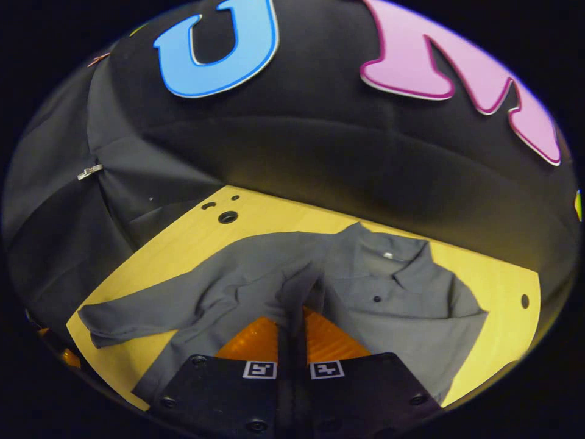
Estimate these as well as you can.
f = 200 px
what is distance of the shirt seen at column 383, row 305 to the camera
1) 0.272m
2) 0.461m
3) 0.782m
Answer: 1) 0.272m
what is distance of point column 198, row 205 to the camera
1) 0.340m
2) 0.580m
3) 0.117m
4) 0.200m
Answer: 2) 0.580m
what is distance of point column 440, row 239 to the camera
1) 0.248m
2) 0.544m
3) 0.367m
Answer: 3) 0.367m
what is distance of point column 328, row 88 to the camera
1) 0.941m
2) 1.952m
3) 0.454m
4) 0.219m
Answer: 4) 0.219m
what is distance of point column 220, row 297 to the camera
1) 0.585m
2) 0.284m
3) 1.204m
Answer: 2) 0.284m
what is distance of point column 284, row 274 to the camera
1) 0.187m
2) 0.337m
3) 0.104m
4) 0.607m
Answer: 2) 0.337m
